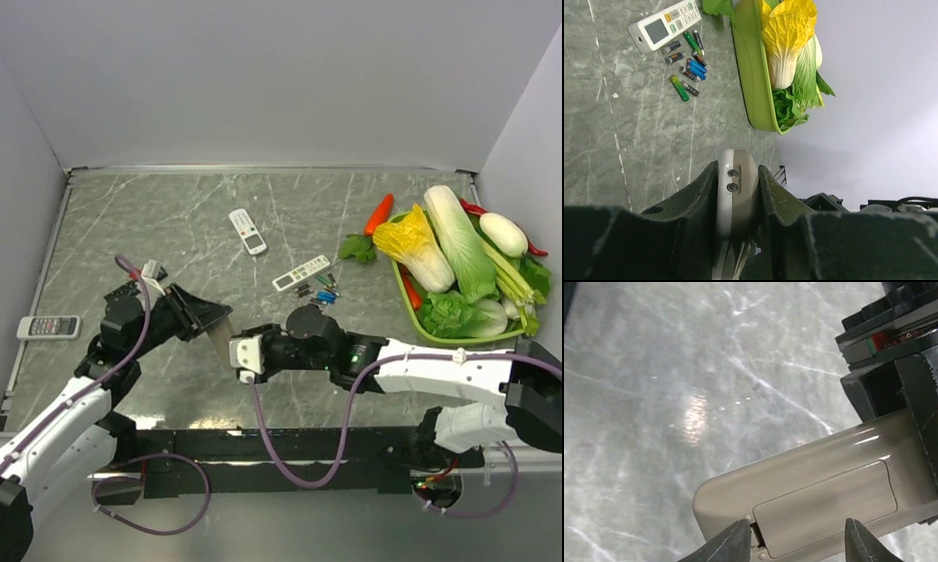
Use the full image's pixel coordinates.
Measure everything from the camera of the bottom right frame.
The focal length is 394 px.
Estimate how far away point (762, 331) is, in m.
0.356
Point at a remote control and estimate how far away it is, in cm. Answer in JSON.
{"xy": [822, 494], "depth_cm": 15.0}
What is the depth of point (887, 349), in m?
0.140
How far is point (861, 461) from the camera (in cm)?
15.3
